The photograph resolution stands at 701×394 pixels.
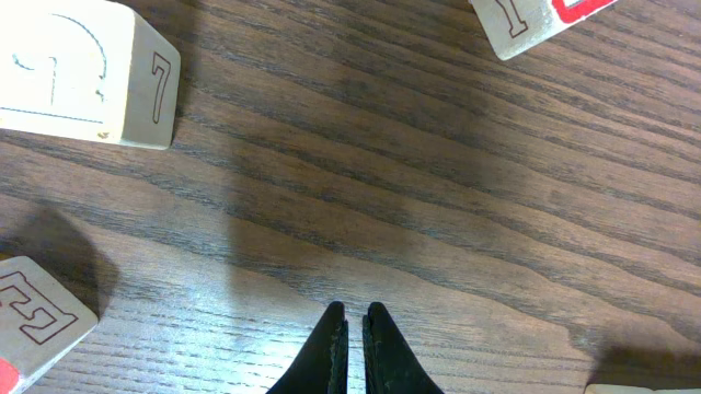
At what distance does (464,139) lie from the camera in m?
0.12

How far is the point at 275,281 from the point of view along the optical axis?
0.12m

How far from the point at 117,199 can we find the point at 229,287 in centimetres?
4.3

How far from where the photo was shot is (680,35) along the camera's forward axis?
129mm

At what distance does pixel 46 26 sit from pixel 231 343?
0.10m

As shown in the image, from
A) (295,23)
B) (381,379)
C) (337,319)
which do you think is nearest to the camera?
(381,379)

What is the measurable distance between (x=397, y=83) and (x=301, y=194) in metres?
0.05

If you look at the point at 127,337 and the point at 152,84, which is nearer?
the point at 152,84

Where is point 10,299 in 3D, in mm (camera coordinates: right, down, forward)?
(-87, 26, 90)

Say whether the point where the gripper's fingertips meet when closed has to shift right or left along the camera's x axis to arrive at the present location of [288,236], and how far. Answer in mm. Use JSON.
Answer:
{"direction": "left", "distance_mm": 20}

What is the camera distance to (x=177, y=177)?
109 millimetres

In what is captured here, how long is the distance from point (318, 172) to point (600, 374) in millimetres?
133

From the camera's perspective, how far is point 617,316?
0.14 meters

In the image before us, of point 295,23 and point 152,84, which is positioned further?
point 295,23

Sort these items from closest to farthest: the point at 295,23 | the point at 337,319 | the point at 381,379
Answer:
the point at 381,379, the point at 337,319, the point at 295,23

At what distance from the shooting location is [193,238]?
0.11 m

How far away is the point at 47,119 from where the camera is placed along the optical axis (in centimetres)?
7.6

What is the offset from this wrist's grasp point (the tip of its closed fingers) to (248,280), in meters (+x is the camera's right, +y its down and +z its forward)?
(-0.033, -0.007, 0.019)

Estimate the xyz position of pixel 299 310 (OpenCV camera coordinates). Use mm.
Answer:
(-18, 37, 118)

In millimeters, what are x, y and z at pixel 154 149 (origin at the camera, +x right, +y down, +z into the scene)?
(-60, -15, 107)

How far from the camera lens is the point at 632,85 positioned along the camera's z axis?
128mm

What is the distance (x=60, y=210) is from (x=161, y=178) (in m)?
0.03

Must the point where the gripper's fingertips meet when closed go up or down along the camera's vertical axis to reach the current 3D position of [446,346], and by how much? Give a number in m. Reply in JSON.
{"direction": "down", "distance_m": 0.019}

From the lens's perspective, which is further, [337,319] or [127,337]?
[127,337]

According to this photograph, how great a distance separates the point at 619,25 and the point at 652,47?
1.5cm

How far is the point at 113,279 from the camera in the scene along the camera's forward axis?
109 millimetres

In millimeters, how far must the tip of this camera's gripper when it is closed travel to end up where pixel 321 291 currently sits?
25
